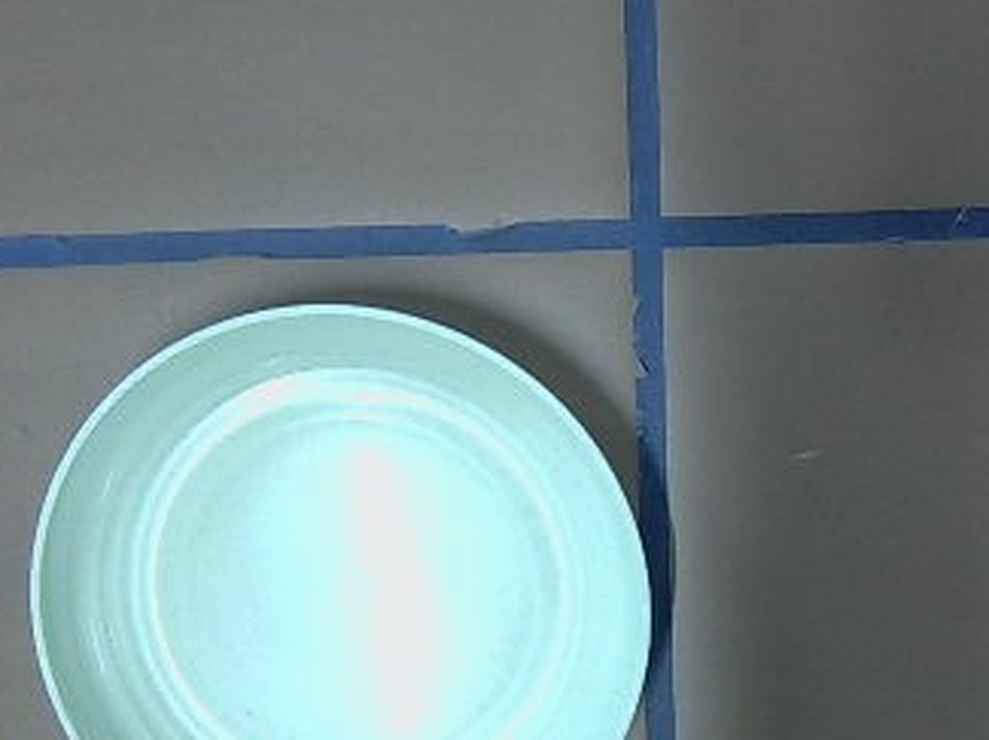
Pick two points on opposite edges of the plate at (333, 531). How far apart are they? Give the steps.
Physical span ≈ 19.7 cm
Opposite edges: (38, 540), (645, 657)
Apparent span = √((645 − 38)² + (657 − 540)²) = 618 px
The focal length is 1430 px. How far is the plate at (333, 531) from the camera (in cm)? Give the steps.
Distance from the camera = focal length × physical span / apparent span = 1430 × 19.7 / 618 = 45.6 cm
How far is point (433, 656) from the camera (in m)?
0.472
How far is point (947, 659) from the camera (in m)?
0.476
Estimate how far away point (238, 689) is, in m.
0.475
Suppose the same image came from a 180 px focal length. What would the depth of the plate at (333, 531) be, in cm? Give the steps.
Distance from the camera = focal length × physical span / apparent span = 180 × 19.7 / 618 = 5.7 cm
